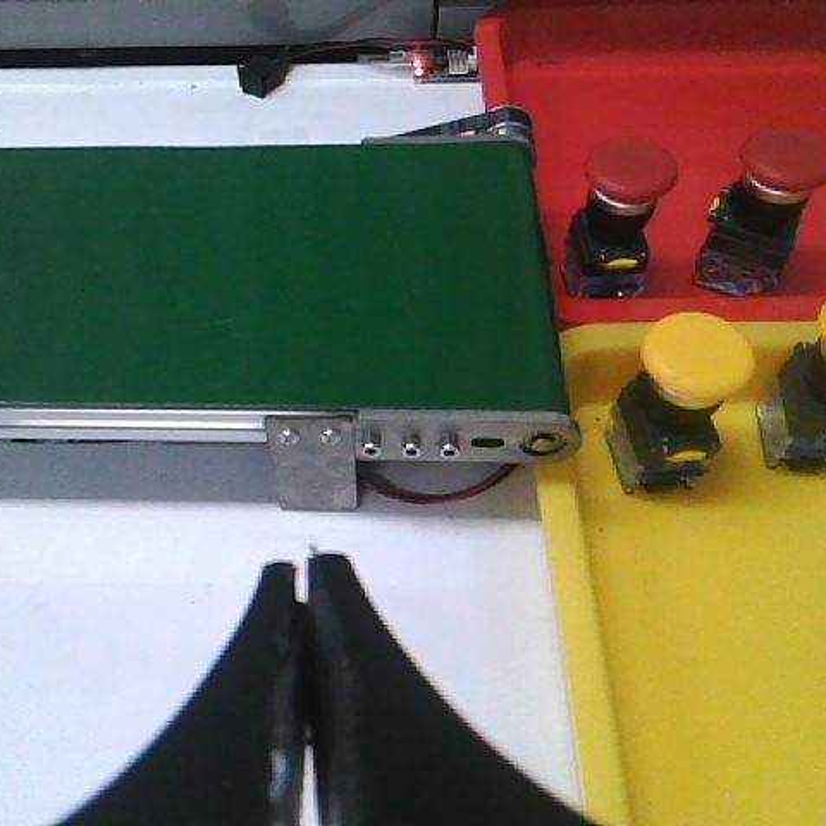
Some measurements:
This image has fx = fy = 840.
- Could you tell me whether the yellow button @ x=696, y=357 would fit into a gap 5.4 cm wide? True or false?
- True.
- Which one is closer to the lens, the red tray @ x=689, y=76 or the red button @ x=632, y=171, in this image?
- The red button.
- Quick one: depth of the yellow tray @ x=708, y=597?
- 32.4 cm.
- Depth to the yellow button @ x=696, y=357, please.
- 29.7 cm.
